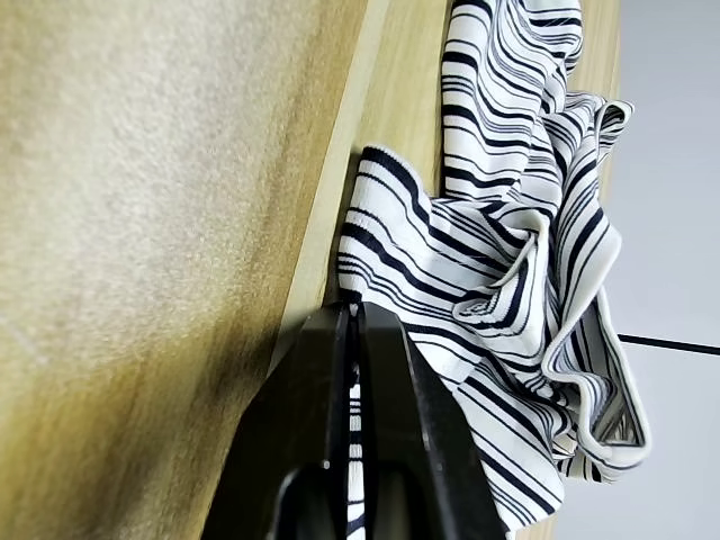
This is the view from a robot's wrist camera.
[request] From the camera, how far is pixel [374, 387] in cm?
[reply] 7 centimetres
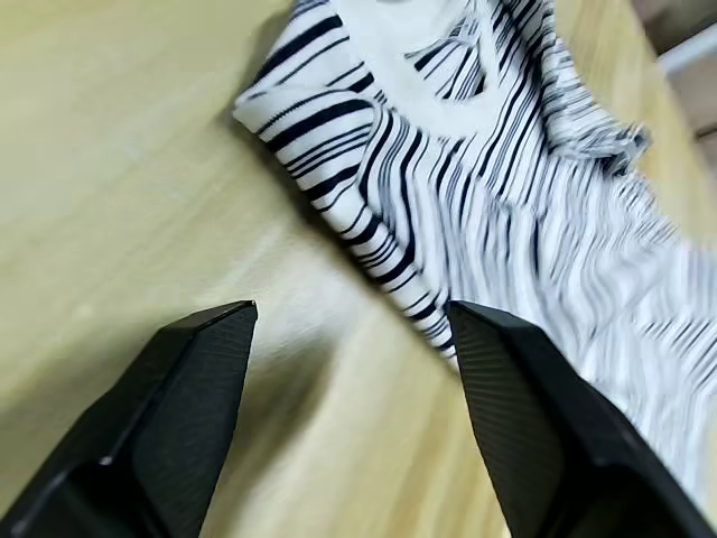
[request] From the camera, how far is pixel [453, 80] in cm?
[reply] 16 centimetres
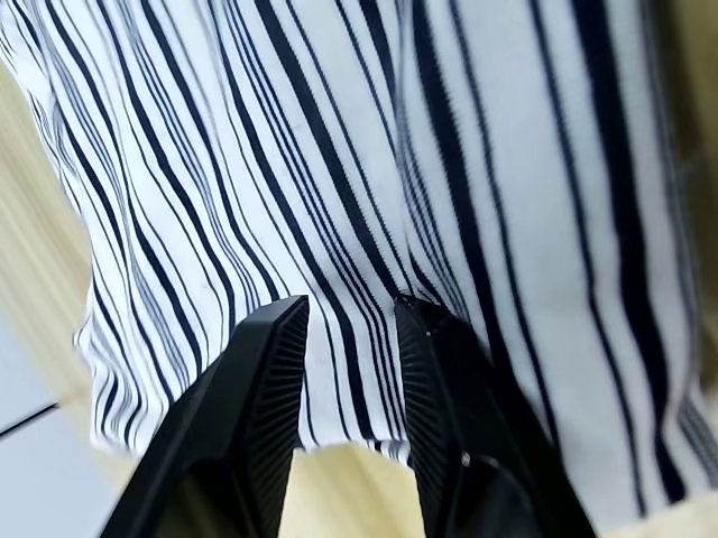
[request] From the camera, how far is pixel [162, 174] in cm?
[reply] 13 centimetres
